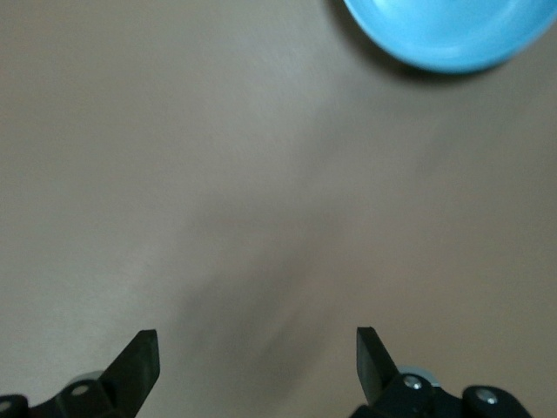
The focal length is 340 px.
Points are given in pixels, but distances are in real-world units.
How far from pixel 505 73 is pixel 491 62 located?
0.038 meters

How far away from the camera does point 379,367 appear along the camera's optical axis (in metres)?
0.115

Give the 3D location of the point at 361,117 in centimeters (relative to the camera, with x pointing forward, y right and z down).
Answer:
(29.1, 7.0, -8.1)

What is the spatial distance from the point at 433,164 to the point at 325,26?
0.151 m

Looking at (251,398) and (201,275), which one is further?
(251,398)

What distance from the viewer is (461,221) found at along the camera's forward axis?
307 millimetres

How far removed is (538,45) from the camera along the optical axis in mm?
285

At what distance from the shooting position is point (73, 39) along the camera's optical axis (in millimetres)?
276

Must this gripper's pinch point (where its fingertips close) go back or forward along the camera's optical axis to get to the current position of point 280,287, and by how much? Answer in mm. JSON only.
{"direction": "forward", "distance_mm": 148}

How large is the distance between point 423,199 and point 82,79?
31.3cm

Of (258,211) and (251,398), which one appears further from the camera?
(251,398)

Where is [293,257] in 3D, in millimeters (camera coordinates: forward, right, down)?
(308, 12, 43)

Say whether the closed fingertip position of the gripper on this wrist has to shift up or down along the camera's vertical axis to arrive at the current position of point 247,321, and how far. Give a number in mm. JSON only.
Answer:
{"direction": "down", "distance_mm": 45}

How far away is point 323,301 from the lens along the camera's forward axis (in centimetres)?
31.5

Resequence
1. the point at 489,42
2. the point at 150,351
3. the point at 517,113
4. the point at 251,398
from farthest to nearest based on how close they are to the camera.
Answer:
the point at 251,398, the point at 517,113, the point at 489,42, the point at 150,351

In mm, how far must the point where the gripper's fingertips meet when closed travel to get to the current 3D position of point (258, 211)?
149

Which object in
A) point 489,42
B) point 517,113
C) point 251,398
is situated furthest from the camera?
point 251,398

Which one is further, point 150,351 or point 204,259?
point 204,259

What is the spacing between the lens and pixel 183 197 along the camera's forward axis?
0.974ft

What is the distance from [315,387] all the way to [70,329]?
240mm

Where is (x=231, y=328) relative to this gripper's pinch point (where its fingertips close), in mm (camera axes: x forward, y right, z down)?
(152, -36, 51)

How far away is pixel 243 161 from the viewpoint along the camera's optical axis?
294 millimetres

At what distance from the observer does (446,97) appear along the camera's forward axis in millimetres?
290

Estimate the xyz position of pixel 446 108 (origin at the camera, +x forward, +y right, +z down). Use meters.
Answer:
(0.291, 0.145, -0.089)

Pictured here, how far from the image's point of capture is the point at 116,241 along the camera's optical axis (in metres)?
0.301

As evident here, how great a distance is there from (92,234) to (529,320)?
0.420m

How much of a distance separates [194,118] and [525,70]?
288mm
